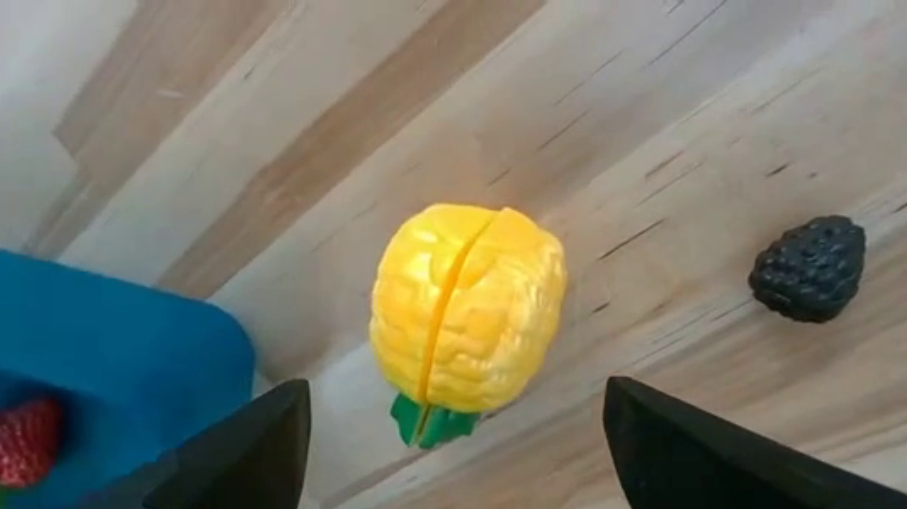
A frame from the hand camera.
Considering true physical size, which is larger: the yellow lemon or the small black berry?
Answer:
the yellow lemon
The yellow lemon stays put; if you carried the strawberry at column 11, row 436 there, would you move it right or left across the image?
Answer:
right
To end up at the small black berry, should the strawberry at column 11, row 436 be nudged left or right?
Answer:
right
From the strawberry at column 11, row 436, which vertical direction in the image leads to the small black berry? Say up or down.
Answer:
up
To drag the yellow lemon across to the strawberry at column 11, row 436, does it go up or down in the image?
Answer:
down
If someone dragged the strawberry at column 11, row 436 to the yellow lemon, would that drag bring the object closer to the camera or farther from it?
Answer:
closer
